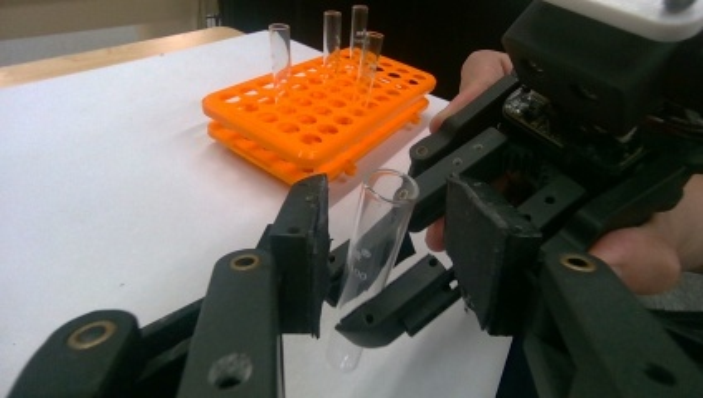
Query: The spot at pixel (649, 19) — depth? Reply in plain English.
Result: The spot at pixel (649, 19) has a depth from the camera of 3.2 inches.
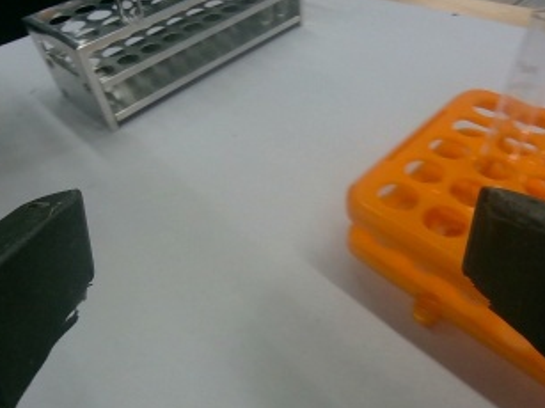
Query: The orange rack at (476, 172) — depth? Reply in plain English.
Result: The orange rack at (476, 172) has a depth from the camera of 7.3 inches.
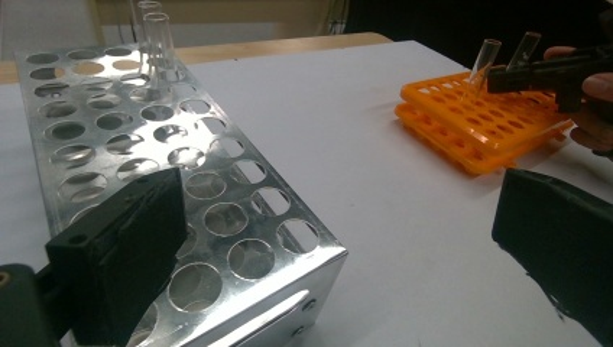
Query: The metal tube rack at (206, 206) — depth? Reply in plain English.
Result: The metal tube rack at (206, 206) has a depth from the camera of 5.7 inches.
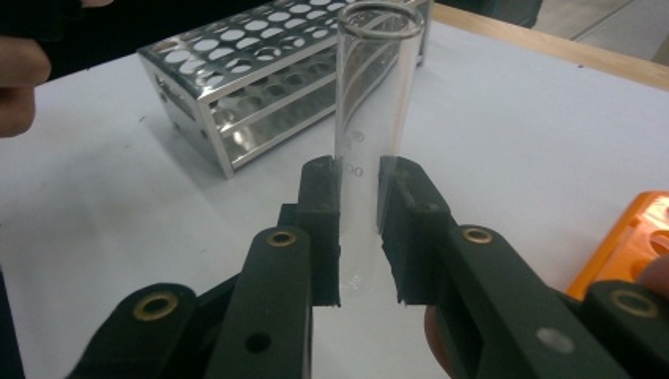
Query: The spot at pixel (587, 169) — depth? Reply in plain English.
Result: The spot at pixel (587, 169) has a depth from the camera of 9.9 inches.
